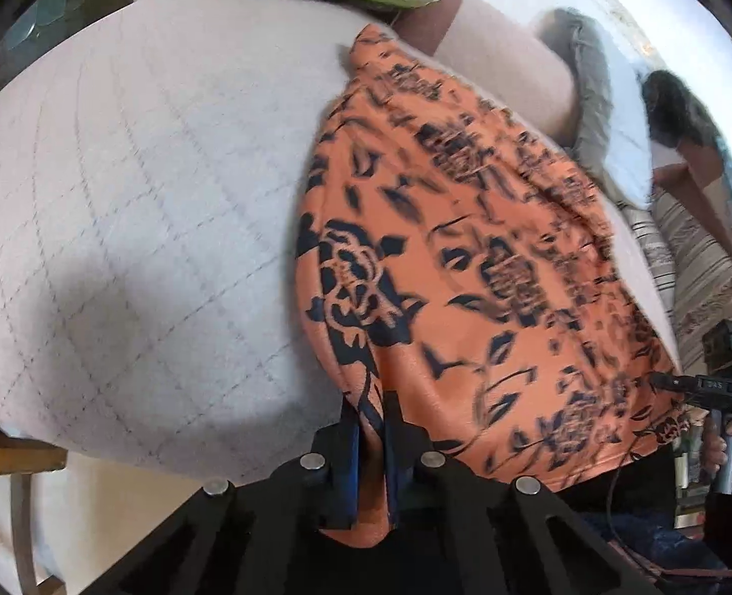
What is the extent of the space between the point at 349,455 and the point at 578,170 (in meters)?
0.580

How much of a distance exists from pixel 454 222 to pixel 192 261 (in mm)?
161

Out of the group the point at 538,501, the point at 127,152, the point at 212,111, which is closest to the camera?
the point at 538,501

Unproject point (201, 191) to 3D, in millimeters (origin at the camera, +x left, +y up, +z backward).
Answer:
(80, 53, -130)

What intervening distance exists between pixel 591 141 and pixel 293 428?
83.3 centimetres

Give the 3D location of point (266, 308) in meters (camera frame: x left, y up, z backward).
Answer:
(0.041, -0.004, -0.123)

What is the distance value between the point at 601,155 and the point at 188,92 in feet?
2.615

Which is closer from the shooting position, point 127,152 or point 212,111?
point 127,152

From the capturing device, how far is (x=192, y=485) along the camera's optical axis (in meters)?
0.084

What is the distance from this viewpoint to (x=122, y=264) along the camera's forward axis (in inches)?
3.94

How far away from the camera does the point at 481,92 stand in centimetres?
50.5

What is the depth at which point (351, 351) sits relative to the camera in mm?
107

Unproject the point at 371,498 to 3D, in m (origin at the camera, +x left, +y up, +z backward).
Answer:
(-0.002, -0.076, -0.099)

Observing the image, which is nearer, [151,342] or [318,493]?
[318,493]

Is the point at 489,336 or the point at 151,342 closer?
the point at 151,342

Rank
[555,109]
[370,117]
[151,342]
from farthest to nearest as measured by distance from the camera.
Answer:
1. [555,109]
2. [370,117]
3. [151,342]

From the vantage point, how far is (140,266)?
10.4cm

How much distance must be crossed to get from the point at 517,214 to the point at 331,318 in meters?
0.223

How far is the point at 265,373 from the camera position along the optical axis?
0.112 m

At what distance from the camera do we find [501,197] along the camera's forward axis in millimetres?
251

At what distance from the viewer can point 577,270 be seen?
0.918ft

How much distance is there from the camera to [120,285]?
97 millimetres

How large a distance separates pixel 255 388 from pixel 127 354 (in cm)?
5.3
